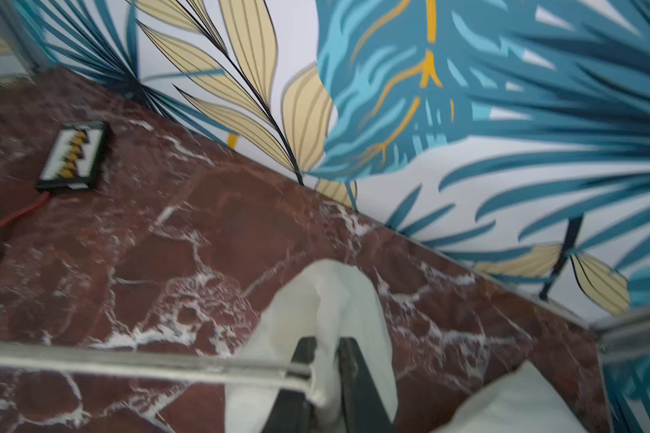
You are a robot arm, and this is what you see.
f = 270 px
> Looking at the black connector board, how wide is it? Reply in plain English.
It's about 78 mm across.
